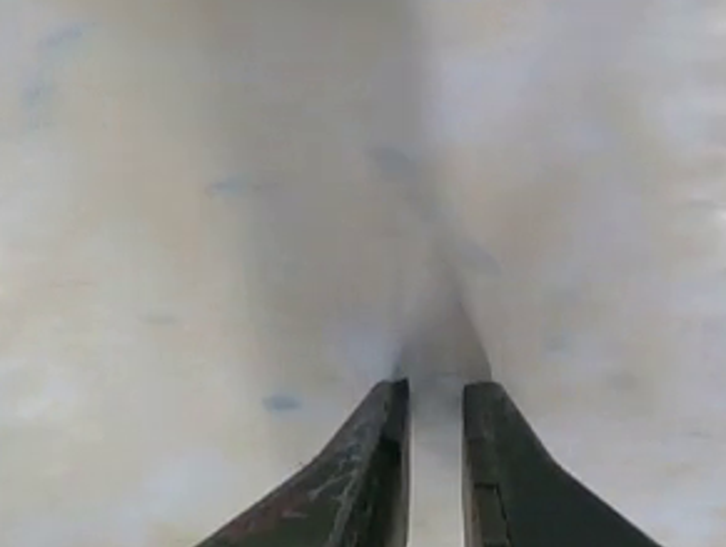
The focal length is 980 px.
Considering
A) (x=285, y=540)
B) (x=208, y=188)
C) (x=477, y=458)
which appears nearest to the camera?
(x=285, y=540)

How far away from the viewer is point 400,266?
14.2 centimetres

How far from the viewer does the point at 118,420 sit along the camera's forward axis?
6.13 inches

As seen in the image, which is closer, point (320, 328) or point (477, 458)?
point (477, 458)

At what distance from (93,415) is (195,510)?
2.3 centimetres

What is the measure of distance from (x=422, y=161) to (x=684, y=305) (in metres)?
0.044

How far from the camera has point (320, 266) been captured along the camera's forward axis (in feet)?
0.469

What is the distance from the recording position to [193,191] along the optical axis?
0.140 m

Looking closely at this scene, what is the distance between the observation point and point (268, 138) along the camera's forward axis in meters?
0.136

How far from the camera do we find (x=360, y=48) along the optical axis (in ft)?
0.428

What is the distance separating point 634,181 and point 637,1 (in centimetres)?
2.5

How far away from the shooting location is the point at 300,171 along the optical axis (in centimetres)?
13.8

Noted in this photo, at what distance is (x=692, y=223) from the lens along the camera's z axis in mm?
136

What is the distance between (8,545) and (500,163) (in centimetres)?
10.3

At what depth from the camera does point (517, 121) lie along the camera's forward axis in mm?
132

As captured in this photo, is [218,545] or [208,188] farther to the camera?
[208,188]

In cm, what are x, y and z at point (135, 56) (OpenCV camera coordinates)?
(-3.0, -2.9, 13.3)

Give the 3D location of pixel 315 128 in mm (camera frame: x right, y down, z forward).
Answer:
(-6, -20, 135)

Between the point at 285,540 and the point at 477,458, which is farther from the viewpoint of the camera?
the point at 477,458

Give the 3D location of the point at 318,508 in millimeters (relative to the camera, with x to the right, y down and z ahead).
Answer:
(-4, 23, 96)

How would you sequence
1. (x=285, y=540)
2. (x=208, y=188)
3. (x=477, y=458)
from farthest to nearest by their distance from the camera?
(x=208, y=188) > (x=477, y=458) > (x=285, y=540)

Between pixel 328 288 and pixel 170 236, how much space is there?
2.4 cm

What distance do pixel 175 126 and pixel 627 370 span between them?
0.075 m
